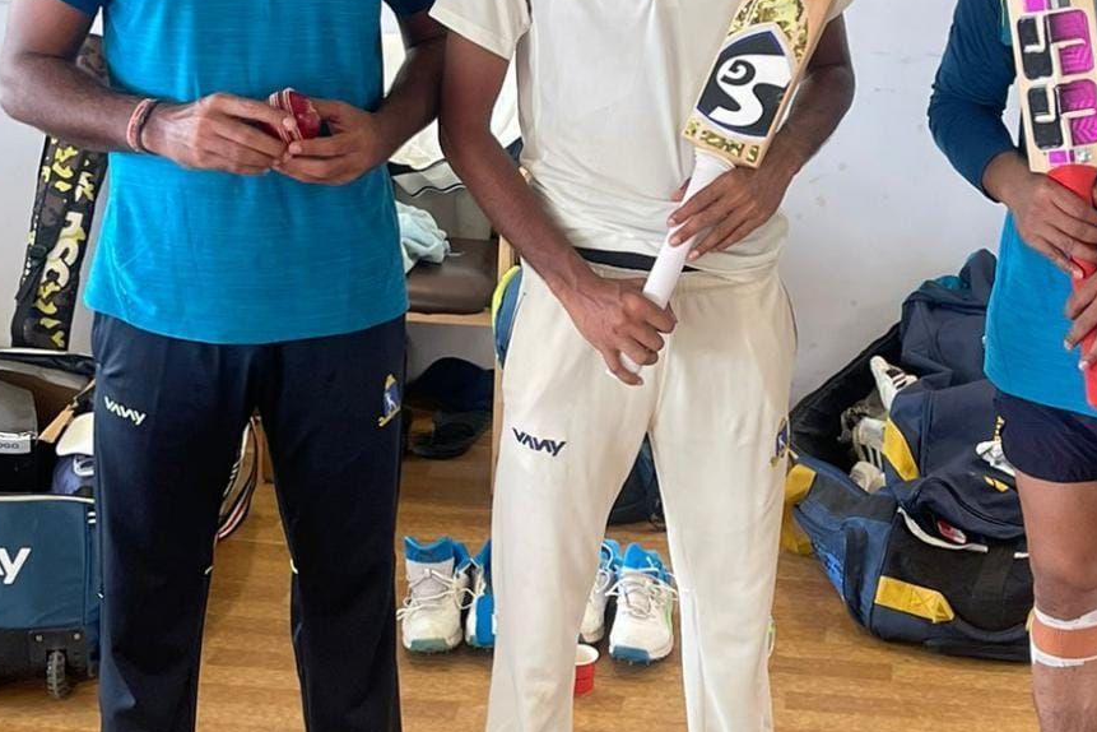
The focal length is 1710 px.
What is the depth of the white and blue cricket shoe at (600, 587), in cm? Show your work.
Edges: (613, 539), (590, 645)
Real span across the line of sight ≈ 19.8 cm
Span in pixels = √((613 − 590)² + (645 − 539)²) = 108 px
Depth = focal length × real span / span in pixels = 1710 × 19.8 / 108 = 313.5 cm
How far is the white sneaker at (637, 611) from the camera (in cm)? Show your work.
Edges: (653, 550), (638, 665)
Real span across the line of sight ≈ 20.6 cm
Span in pixels = √((653 − 638)² + (665 − 550)²) = 116 px
Depth = focal length × real span / span in pixels = 1710 × 20.6 / 116 = 303.7 cm
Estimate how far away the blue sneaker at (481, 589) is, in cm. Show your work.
Edges: (483, 543), (483, 651)
Real span across the line of sight ≈ 19.0 cm
Span in pixels = 651 − 543 = 108 px
Depth = focal length × real span / span in pixels = 1710 × 19.0 / 108 = 300.8 cm
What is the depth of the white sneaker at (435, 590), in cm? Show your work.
Edges: (440, 538), (433, 655)
Real span across the line of sight ≈ 20.9 cm
Span in pixels = √((440 − 433)² + (655 − 538)²) = 117 px
Depth = focal length × real span / span in pixels = 1710 × 20.9 / 117 = 305.5 cm
